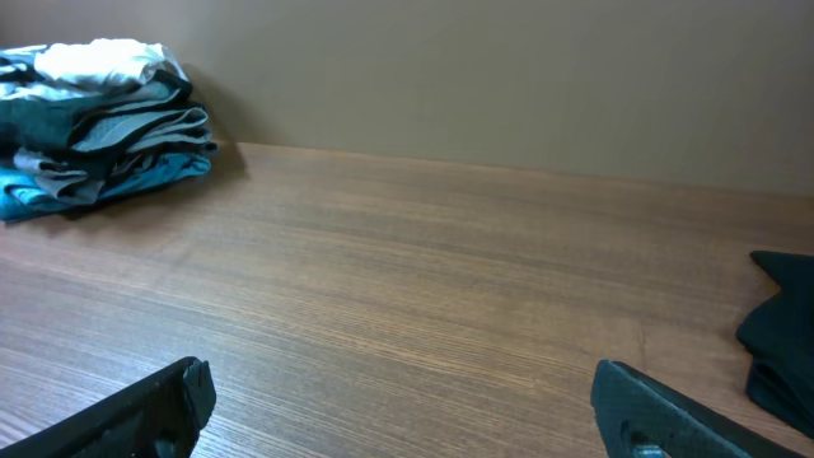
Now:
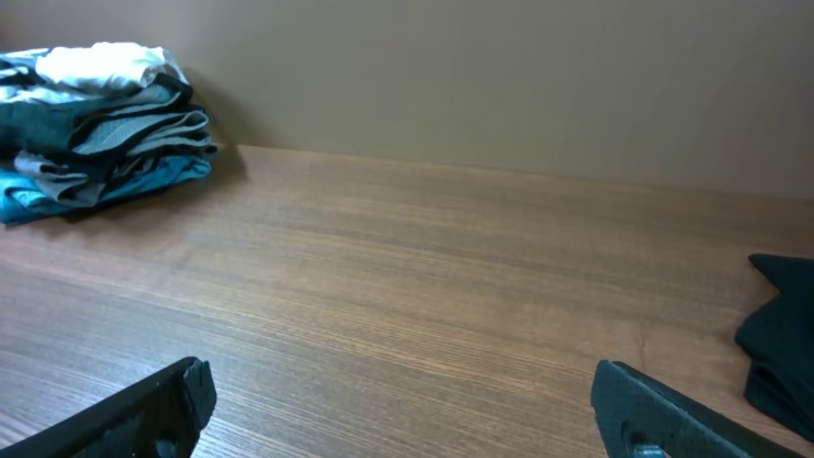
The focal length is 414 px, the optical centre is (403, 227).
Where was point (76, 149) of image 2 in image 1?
[76, 146]
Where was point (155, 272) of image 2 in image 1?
[155, 270]
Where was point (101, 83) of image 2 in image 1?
[99, 80]
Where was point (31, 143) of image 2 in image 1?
[30, 140]
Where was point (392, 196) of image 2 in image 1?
[392, 193]
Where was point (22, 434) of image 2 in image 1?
[23, 432]
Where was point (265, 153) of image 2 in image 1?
[265, 150]
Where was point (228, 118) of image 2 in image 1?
[228, 116]
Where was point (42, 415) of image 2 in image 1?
[43, 412]
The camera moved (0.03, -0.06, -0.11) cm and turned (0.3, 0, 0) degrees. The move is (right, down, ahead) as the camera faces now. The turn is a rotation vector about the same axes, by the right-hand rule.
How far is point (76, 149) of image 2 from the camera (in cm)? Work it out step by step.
In image 1: (76, 146)
Lens distortion: small
Corrected for the turn = (76, 146) rotated by (-0.3, 0, 0) degrees = (76, 148)
Shift in y = 148 − 149 = -1 px, too small to triangulate
Depth ≈ 45.5 cm
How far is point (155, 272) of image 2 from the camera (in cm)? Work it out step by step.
In image 1: (155, 270)
Lens distortion: small
Corrected for the turn = (155, 270) rotated by (-0.3, 0, 0) degrees = (155, 272)
Shift in x = 155 − 155 = 0 px, too small to triangulate
Depth ≈ 42.0 cm
